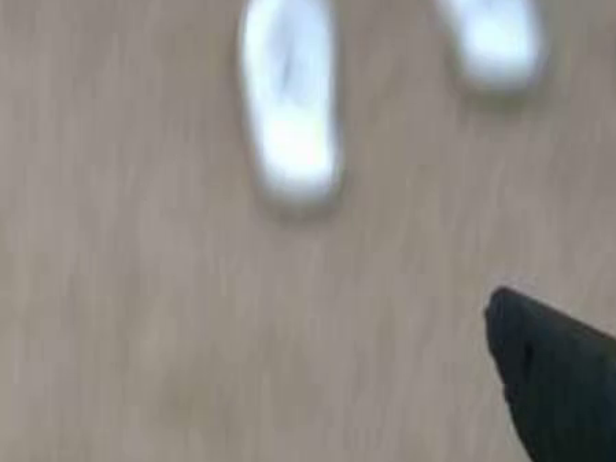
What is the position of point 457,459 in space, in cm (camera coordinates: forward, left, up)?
(48.4, -10.2, -12.0)

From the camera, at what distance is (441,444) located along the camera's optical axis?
19.23 inches

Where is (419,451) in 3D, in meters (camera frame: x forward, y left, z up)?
(0.484, -0.076, -0.117)

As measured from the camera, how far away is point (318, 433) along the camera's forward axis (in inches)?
19.00

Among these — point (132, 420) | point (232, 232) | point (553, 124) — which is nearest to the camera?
point (132, 420)

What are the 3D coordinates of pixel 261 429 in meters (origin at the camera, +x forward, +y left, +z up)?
(0.480, 0.035, -0.108)

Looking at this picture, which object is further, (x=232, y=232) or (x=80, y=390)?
(x=232, y=232)

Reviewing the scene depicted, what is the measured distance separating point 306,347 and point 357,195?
5.04 inches

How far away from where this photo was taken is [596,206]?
2.012ft

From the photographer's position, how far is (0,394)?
0.471 m

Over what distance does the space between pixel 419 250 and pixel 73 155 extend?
31.3 centimetres

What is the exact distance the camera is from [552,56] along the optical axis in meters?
0.707

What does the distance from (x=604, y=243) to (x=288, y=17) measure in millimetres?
318

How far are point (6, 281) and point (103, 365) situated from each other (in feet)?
0.357

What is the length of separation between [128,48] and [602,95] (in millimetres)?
452

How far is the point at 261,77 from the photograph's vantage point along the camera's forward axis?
0.646 meters

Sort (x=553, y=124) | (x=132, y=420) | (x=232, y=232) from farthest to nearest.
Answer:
(x=553, y=124)
(x=232, y=232)
(x=132, y=420)

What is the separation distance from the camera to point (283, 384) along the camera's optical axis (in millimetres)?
501

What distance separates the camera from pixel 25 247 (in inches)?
21.29

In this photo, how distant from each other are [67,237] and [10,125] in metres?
0.130

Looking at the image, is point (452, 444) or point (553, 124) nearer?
point (452, 444)

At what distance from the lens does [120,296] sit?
0.525 meters

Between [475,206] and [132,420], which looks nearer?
[132,420]
